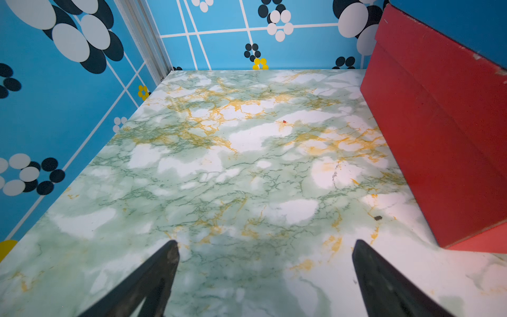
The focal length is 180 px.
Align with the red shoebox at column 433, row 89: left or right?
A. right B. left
A

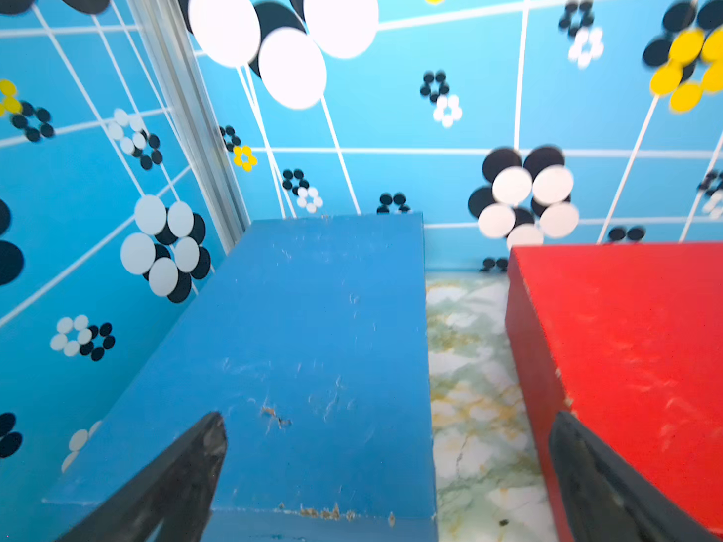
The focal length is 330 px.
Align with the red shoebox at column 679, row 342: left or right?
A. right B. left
A

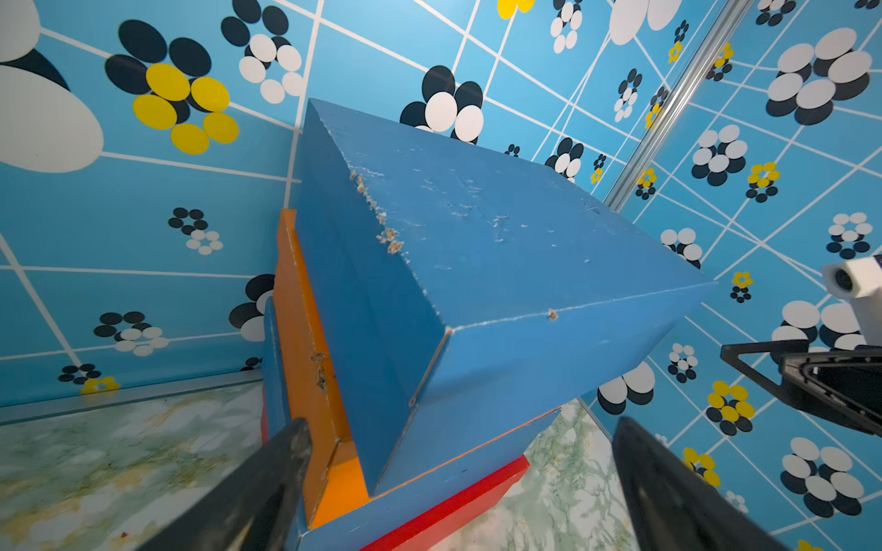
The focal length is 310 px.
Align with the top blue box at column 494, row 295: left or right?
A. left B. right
B

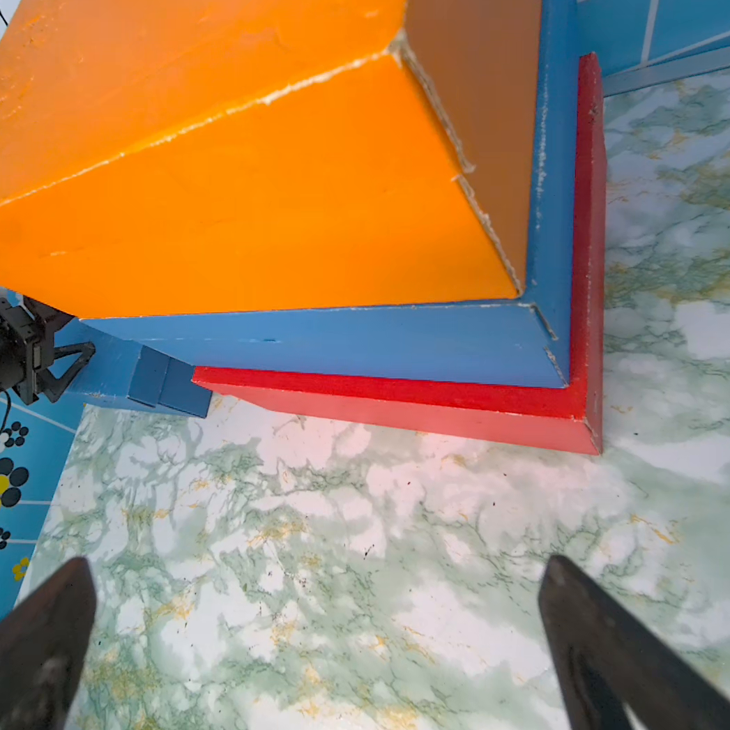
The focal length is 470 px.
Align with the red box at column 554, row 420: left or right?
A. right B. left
A

